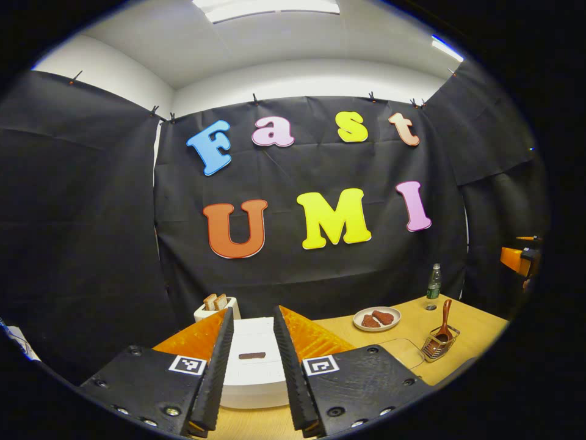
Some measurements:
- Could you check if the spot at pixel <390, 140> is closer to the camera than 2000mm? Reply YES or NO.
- YES.
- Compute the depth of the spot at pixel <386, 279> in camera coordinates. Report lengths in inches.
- 32.3in or so.
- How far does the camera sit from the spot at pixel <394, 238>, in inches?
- I'd estimate 33.0in.
